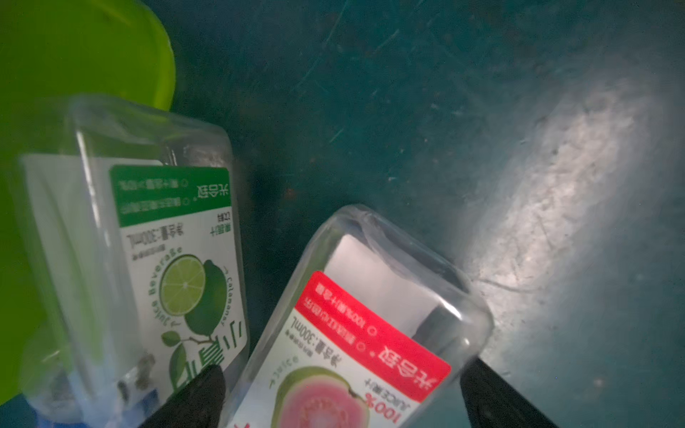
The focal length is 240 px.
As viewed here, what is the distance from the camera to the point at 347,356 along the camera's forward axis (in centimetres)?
8.1

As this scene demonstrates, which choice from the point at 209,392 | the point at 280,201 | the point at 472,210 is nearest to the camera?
the point at 209,392

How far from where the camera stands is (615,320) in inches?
3.93

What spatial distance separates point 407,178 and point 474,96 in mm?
38

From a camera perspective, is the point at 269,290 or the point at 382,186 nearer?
the point at 382,186

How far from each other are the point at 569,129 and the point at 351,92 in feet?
0.278

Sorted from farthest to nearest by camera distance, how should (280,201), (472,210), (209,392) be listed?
(280,201) → (472,210) → (209,392)

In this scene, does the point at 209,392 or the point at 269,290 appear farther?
the point at 269,290

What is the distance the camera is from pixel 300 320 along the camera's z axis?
84mm

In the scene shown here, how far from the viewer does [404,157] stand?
0.348 feet

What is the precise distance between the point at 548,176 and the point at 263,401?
139mm

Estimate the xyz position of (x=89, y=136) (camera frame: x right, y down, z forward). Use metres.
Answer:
(-0.069, -0.025, 0.066)

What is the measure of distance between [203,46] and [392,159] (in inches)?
4.15

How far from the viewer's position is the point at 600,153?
89 mm

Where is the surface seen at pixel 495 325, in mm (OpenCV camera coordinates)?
(73, 41, 112)

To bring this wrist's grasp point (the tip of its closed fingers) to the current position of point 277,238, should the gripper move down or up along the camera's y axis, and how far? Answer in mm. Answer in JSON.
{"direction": "up", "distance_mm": 47}

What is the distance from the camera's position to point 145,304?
78 millimetres

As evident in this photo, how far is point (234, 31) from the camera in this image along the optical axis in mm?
112

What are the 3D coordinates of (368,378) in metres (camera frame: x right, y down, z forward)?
(0.010, 0.046, 0.081)

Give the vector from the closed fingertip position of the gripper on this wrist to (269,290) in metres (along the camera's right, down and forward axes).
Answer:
(-0.038, -0.019, 0.043)

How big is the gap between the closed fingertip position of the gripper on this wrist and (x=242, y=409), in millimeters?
43

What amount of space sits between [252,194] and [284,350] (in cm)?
7.5

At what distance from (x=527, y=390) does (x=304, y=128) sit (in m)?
0.158

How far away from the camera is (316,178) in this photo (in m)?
0.118

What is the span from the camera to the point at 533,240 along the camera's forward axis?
101 millimetres

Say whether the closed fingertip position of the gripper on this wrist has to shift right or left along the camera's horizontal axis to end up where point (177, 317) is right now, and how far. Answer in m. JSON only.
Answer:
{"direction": "left", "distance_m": 0.057}

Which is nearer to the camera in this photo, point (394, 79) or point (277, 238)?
point (394, 79)
